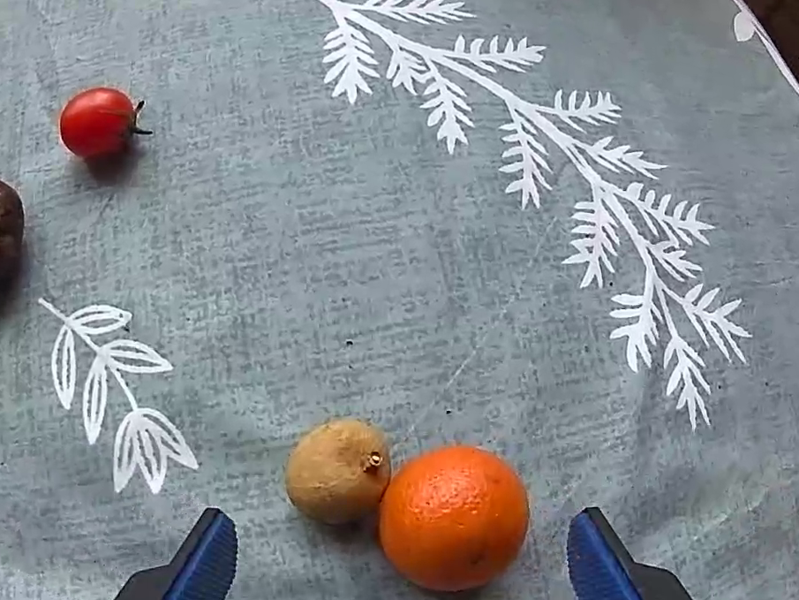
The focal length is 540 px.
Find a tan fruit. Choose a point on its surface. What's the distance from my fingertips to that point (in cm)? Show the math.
Where the fingertips would meet: at (397, 518), depth: about 13.1 cm
Tan fruit: at (337, 469), depth: about 13.3 cm
Ahead = object depth - fingertip depth = 13.3 - 13.1 = 0.2 cm
Right of the fingertips: about -1.5 cm
Down from the fingertips: about -1.2 cm
Distance = sqrt(ahead^2 + right^2 + down^2) = sqrt(0.2^2 + (-1.5)^2 + (-1.2)^2) = 1.9 cm
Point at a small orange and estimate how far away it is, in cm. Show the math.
Location: (455, 513)
Opposite edges: (379, 518), (528, 518)
Span in pixels = 528 - 379 = 149 px
Real span: about 3.7 cm
Distance = focal length * real span / span in pixels = 540 * 3.7 / 149 = 13.4 cm
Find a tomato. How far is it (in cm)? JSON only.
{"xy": [96, 122], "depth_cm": 14.8}
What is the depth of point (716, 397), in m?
0.177
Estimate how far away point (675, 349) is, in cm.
17.8
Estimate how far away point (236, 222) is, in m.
0.166
